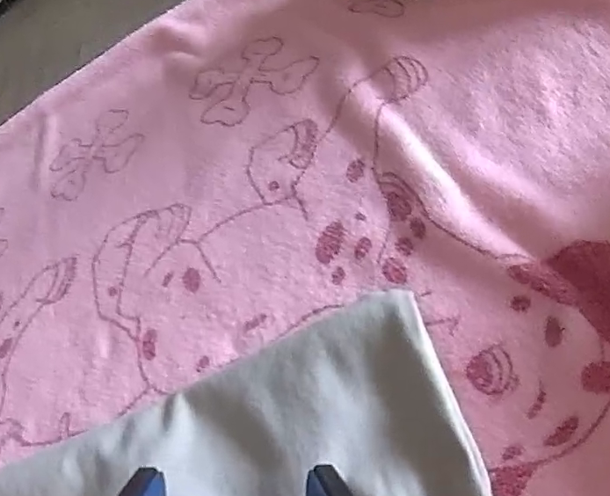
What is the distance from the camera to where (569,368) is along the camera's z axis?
0.577 ft

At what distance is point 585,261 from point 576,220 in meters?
0.017

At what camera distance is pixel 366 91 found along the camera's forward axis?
283 millimetres

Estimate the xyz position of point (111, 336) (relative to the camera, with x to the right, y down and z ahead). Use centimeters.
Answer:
(-8.1, 3.6, 26.3)

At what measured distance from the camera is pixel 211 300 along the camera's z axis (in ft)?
0.823

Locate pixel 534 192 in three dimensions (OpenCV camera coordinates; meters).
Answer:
(0.080, -0.020, 0.216)

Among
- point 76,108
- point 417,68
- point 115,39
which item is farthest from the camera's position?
point 115,39

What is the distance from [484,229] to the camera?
0.215m

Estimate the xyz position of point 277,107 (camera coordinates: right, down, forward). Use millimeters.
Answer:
(-12, -67, 304)

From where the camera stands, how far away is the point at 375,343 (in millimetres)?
193

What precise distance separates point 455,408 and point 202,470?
0.273 ft

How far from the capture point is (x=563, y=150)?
0.729 ft

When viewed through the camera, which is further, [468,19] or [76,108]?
[76,108]

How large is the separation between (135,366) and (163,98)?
17.2 cm

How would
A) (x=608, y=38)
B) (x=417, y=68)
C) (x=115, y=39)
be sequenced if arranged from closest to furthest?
(x=608, y=38), (x=417, y=68), (x=115, y=39)

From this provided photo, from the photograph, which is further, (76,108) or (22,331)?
(76,108)

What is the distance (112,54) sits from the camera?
0.421m

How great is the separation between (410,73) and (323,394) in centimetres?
15.4

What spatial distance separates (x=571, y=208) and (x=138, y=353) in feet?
0.563

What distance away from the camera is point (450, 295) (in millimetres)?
208

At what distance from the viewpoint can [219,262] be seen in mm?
262

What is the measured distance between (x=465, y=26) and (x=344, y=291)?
5.71 inches
